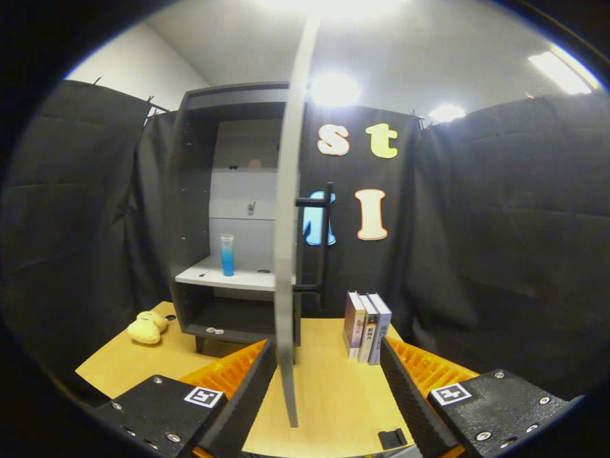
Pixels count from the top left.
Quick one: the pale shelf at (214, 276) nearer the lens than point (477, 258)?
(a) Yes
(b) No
(a) Yes

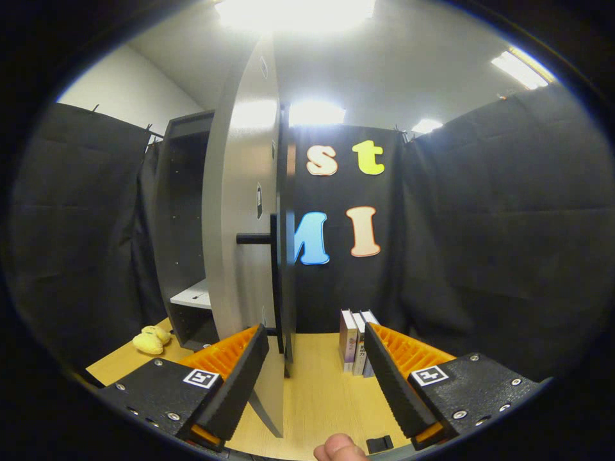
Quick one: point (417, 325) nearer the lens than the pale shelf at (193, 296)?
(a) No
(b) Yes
(a) No

